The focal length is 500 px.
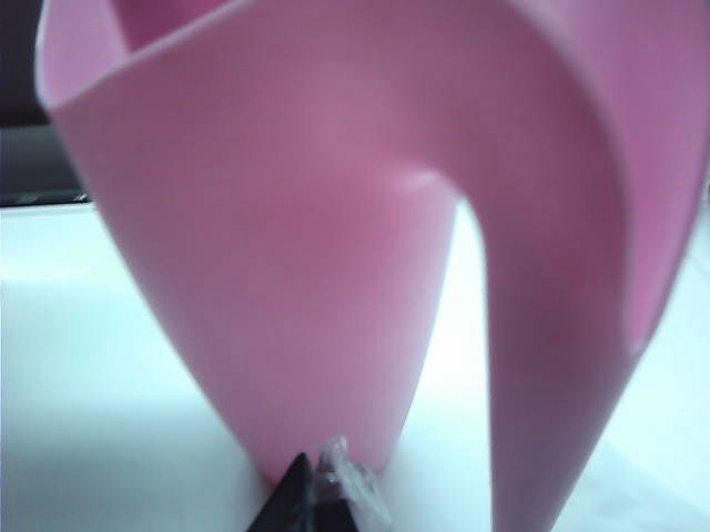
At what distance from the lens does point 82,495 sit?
0.793 feet

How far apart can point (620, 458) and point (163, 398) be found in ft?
0.780

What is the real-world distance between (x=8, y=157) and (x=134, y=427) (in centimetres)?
50.1

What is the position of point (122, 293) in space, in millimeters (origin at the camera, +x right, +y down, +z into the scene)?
(-178, 21, 377)

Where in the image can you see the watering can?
[333,243]

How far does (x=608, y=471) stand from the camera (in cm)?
22.6

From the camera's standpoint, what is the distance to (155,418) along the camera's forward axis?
0.906 feet

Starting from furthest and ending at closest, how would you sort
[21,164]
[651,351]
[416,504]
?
[21,164] > [651,351] > [416,504]

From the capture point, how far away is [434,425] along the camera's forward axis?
0.256m

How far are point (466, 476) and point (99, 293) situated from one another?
0.970 ft

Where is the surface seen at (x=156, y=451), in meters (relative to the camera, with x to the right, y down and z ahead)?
(-0.104, 0.095, 0.258)

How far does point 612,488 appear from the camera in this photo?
0.220 meters

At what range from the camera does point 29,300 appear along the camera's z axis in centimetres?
38.0

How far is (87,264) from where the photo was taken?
16.42 inches

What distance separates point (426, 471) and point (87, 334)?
0.245m

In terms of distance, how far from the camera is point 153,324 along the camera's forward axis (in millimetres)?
344

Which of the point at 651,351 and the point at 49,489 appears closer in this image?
the point at 49,489

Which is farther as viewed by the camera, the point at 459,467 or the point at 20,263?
the point at 20,263
